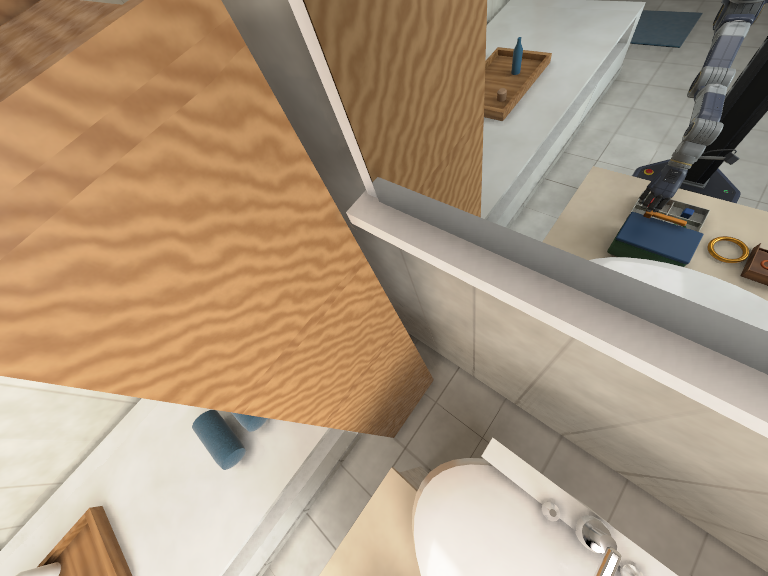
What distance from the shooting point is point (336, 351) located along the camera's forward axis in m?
0.779

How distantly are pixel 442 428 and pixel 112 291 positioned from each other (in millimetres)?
1709

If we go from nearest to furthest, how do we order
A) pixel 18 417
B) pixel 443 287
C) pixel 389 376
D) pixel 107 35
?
pixel 107 35 < pixel 443 287 < pixel 389 376 < pixel 18 417

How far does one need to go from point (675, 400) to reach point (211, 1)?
97.5cm

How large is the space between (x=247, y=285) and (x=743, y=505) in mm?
1382

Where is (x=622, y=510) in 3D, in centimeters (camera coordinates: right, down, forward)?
(107.3, 100.1, 139.4)

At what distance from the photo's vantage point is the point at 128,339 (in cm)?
37.3

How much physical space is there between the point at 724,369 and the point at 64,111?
2.093 ft

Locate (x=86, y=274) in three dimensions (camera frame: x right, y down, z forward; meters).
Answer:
(-0.299, -0.014, 0.311)

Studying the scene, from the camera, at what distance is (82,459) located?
5.556ft

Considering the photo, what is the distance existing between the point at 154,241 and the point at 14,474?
209.3 cm

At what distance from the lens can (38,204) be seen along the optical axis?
0.863ft

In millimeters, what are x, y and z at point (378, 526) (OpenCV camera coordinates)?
(-18, 765, 994)

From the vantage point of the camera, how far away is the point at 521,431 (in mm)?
1626

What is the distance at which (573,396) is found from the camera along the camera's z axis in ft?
3.305

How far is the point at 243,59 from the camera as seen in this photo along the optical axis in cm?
32.8

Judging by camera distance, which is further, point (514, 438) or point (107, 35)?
point (514, 438)

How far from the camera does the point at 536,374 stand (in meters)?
1.066

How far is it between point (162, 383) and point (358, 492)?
5.236 ft

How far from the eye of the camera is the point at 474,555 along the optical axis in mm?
776

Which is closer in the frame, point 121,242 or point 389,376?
point 121,242

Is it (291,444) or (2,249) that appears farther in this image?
(291,444)

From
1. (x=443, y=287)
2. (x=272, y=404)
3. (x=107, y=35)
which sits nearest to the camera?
(x=107, y=35)
